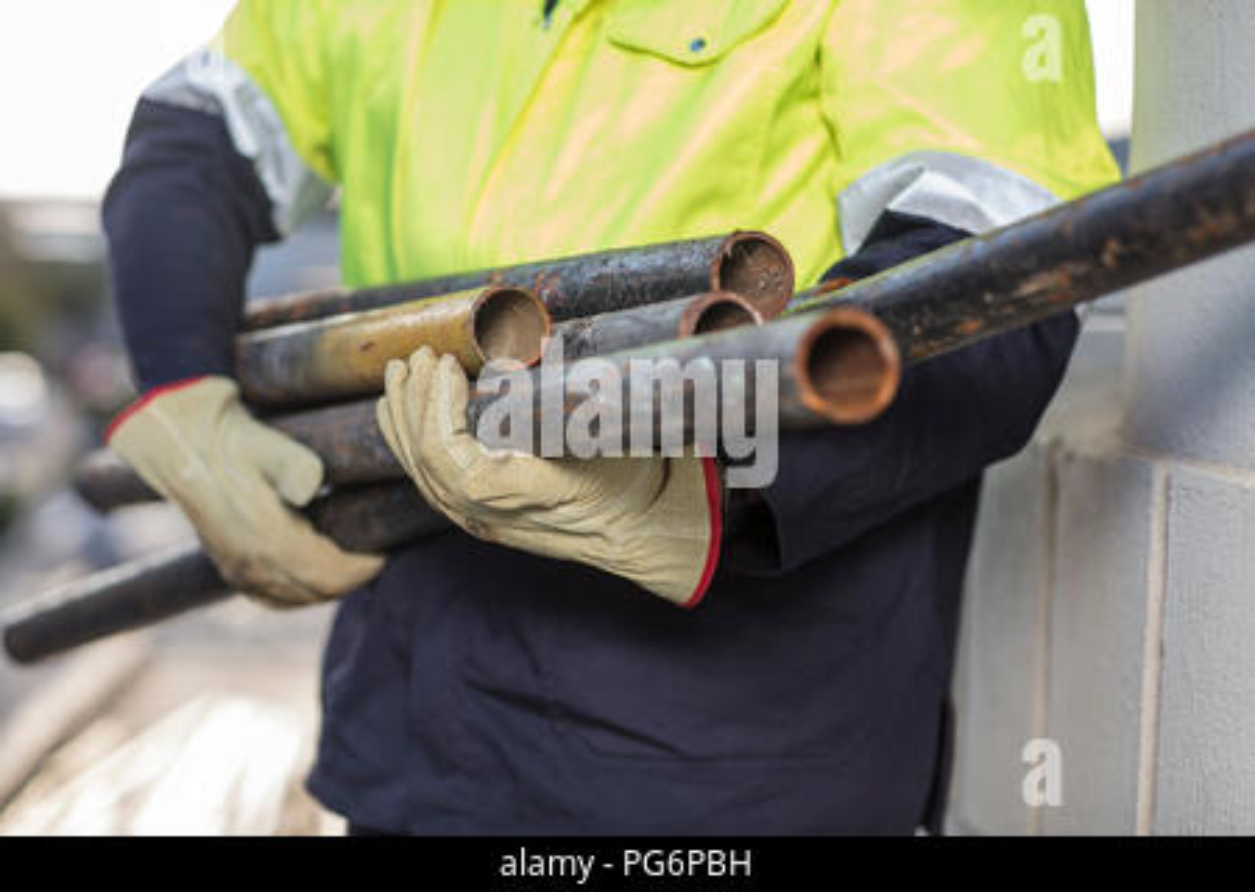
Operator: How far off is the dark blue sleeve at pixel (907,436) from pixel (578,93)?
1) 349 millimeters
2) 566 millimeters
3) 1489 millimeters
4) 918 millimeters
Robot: 1) 349 millimeters
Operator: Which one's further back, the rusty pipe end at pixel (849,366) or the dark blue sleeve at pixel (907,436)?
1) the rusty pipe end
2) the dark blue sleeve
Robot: 2) the dark blue sleeve
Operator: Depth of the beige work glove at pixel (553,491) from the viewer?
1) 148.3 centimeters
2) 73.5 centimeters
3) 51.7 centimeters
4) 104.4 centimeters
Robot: 4) 104.4 centimeters
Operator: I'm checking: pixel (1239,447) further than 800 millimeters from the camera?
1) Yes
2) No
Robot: 1) Yes
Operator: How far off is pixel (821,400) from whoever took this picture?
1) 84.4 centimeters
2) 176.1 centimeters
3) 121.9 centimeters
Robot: 1) 84.4 centimeters
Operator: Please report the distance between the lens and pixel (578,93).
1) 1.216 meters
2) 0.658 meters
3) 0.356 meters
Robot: 1) 1.216 meters
